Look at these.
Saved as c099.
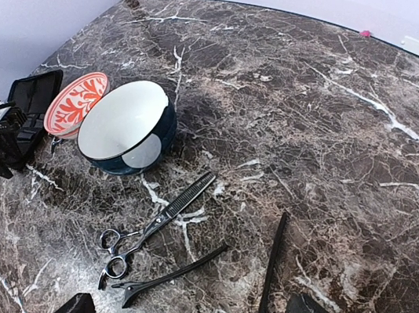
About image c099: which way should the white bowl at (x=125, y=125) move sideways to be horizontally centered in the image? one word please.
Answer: right
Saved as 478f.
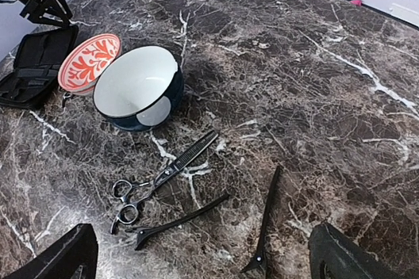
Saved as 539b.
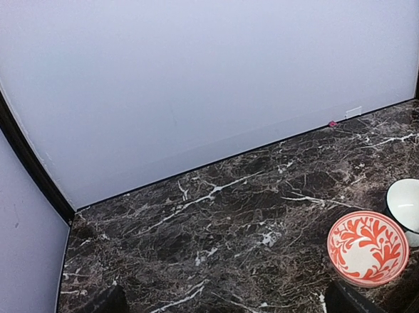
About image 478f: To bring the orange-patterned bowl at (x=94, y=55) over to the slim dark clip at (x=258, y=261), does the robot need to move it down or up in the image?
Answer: down
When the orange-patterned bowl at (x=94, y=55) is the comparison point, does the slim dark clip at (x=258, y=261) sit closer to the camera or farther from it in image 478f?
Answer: closer
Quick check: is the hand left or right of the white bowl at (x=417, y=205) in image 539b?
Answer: left
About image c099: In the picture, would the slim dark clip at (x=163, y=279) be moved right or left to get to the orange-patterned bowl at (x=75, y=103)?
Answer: left
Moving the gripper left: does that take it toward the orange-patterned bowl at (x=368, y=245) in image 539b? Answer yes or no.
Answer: no
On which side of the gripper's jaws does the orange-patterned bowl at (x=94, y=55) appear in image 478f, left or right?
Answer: left
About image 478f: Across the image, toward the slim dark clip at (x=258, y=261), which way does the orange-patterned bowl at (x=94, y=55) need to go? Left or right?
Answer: right
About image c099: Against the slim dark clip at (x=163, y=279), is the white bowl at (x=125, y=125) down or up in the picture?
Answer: up
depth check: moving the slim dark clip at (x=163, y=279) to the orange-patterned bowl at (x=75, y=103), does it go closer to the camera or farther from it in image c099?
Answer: farther
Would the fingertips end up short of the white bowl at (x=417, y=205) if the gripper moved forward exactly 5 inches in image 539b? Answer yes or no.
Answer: yes
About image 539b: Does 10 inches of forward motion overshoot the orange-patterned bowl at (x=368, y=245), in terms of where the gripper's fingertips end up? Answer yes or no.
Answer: yes
